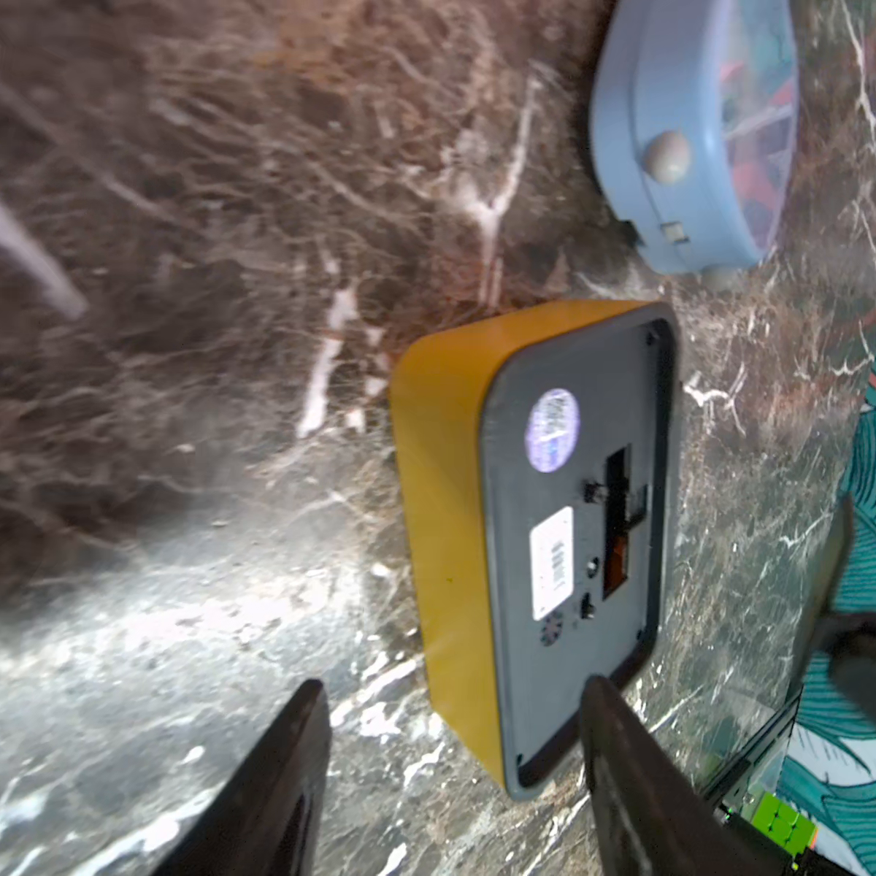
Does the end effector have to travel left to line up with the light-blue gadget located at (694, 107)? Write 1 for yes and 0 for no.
0

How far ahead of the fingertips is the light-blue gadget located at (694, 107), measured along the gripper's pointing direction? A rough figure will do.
10 cm

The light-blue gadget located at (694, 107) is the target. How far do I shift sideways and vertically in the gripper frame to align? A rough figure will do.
right 7 cm, up 10 cm

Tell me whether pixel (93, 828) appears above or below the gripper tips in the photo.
below

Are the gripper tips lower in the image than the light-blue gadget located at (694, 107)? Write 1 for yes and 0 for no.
1

